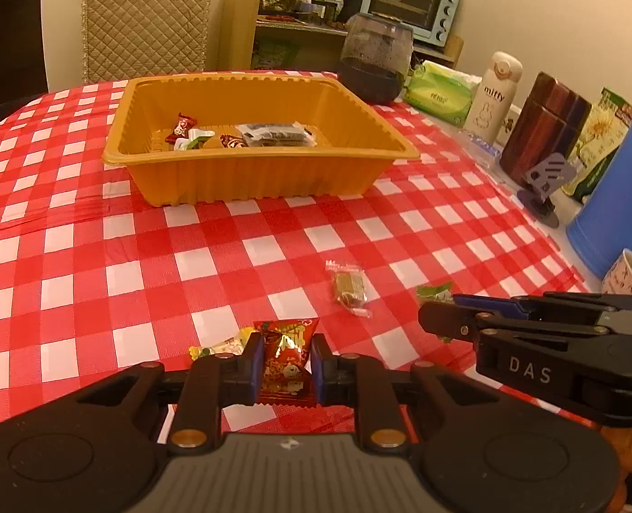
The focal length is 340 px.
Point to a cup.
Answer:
[631,275]

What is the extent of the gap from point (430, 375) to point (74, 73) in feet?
4.813

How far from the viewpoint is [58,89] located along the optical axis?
3.053 feet

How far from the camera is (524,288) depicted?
1.004ft

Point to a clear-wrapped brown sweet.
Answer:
(349, 288)

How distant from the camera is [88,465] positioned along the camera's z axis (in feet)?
0.138

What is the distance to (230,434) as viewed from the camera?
60 mm

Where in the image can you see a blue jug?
(617, 189)

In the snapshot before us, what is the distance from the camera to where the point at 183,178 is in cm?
24.6

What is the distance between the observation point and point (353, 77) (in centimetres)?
53.5

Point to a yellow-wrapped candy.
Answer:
[225,346]

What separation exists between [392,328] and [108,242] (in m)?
0.226

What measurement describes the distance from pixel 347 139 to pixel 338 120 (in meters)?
0.036

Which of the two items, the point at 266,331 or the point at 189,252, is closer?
the point at 266,331

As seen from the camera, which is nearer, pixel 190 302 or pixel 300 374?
pixel 300 374

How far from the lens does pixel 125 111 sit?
0.257 m

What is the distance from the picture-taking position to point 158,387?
0.082m

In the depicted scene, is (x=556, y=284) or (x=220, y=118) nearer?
(x=556, y=284)

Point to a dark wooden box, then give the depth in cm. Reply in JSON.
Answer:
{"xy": [544, 130], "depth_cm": 42.9}

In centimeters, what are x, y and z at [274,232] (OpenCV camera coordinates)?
(-3.4, -2.0, 27.9)

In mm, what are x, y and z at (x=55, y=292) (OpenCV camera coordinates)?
(-184, 26, 190)

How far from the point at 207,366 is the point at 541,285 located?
36.1 centimetres

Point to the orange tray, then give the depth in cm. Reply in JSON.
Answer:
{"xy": [261, 171], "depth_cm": 26.7}
